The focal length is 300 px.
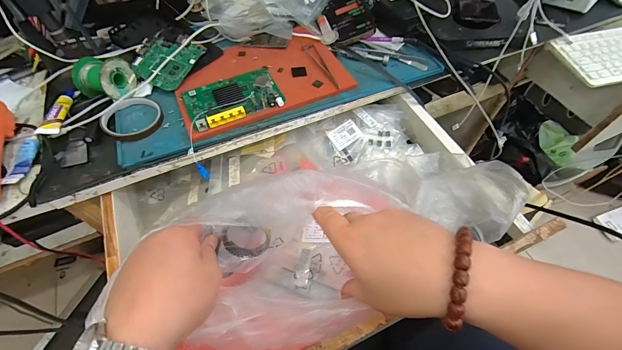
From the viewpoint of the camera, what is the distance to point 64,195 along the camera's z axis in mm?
419

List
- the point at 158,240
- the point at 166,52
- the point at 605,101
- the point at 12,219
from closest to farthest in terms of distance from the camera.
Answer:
the point at 158,240 < the point at 12,219 < the point at 166,52 < the point at 605,101

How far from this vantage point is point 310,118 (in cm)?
50.4

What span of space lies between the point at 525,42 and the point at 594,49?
0.17m

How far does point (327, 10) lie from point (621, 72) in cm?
57.6

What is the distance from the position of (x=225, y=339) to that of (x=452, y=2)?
2.372ft

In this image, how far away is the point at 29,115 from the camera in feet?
1.70

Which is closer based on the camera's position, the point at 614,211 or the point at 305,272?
the point at 305,272

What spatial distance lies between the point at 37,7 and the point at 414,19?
61.7cm

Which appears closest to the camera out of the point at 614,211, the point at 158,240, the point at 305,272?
the point at 158,240

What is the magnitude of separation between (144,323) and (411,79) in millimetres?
508

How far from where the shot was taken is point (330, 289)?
358mm

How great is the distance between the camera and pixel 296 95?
0.50m

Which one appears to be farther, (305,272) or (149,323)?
(305,272)

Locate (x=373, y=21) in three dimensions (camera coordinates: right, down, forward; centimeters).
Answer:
(12.2, -29.8, 58.9)

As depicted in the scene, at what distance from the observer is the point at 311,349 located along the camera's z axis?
0.33m

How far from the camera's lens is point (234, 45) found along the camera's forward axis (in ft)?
1.91

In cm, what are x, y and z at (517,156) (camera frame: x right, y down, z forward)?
(75.8, -6.8, 110.9)

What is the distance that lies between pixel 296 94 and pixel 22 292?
52.95 inches

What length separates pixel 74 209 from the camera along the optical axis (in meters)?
0.49

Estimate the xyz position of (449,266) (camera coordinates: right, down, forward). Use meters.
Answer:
(0.103, 0.068, 0.225)

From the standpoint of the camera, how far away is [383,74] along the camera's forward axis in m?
0.54

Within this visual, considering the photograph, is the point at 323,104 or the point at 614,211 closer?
the point at 323,104
